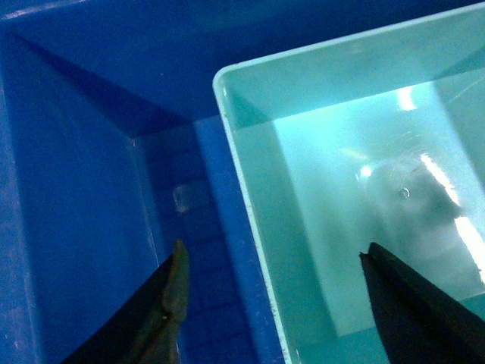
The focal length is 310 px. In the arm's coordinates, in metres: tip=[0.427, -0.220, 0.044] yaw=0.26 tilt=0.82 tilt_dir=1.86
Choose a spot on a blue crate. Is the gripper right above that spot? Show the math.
Blue crate: at (137, 178)
Spot straight below the gripper: (270, 265)
Error right in the image ≈ -0.127 m
Error up in the image ≈ 0.092 m
Image right, in the arm's axes = (cos(yaw), sin(yaw)) = (cos(0.26), sin(0.26)) = (0.966, 0.257)
Image up, in the arm's axes = (-sin(yaw), cos(yaw)) = (-0.257, 0.966)
Move = error right × image right + error up × image up = -0.127 × (0.966, 0.257) + 0.092 × (-0.257, 0.966) = (-0.146, 0.056) m
Goal = tip + move = (0.427, -0.220) + (-0.146, 0.056) = (0.281, -0.164) m
Length of the move = √((-0.146)² + 0.056²) = 0.156 m
Lined up (within 0.02 m)? 0.156 ≥ 0.02, so no
